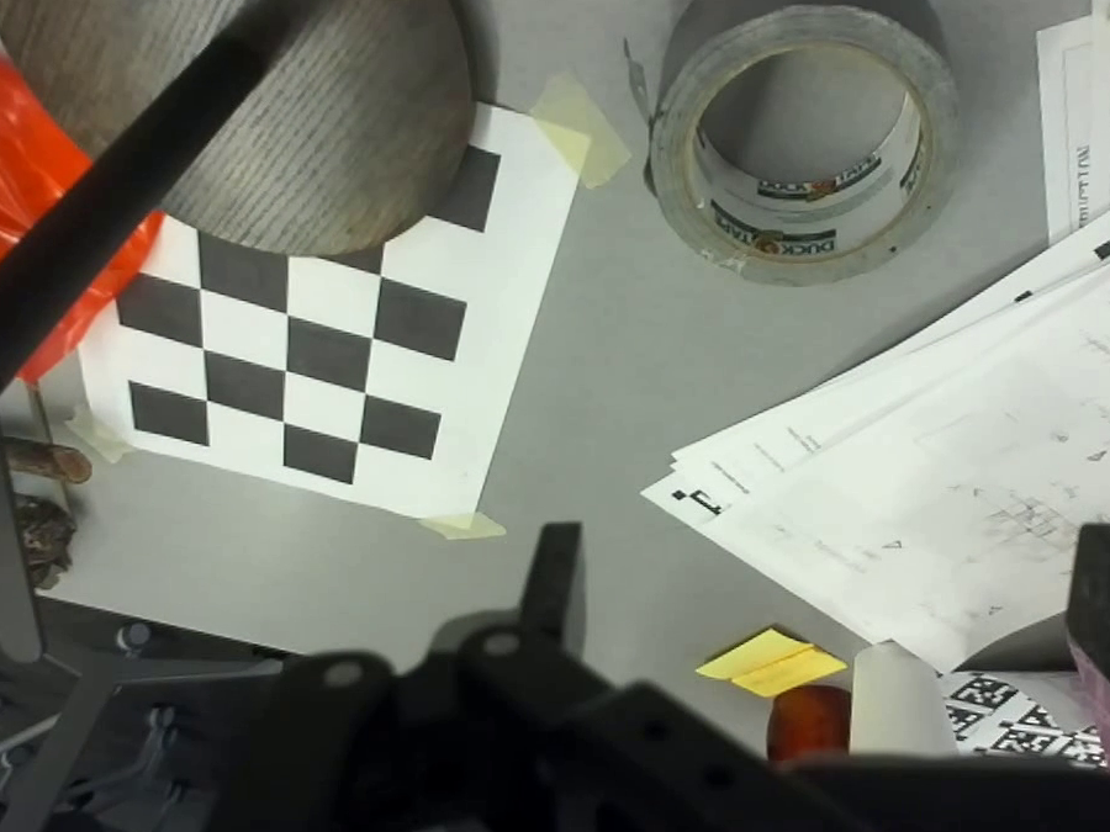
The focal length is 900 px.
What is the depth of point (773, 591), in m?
0.562
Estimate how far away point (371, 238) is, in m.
0.372
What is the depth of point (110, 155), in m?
0.260
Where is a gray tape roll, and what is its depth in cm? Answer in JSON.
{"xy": [796, 233], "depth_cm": 33.3}
